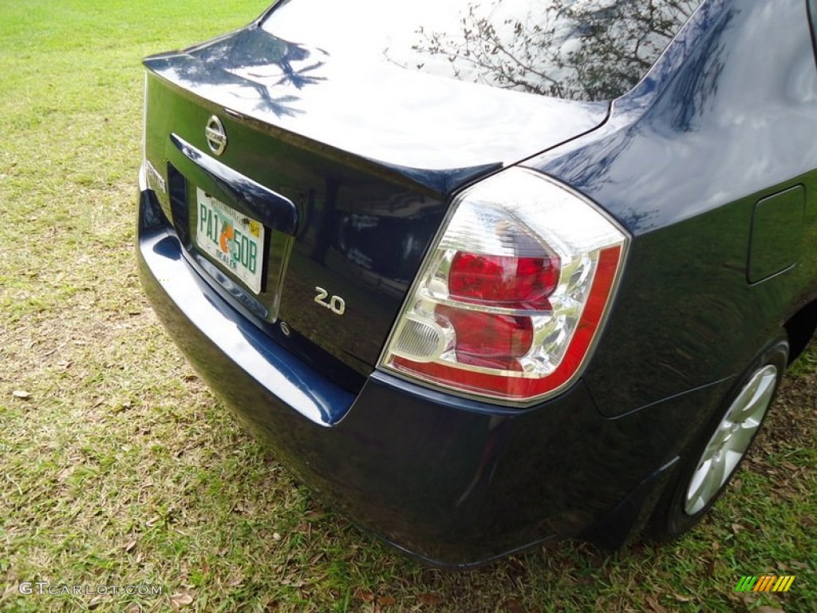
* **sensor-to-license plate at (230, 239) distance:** 6.9 ft
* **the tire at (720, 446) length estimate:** 1.9 ft
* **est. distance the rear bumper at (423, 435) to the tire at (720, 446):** 3.2 ft
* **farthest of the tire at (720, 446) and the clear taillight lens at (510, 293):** the tire
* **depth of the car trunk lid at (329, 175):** 5.9 ft
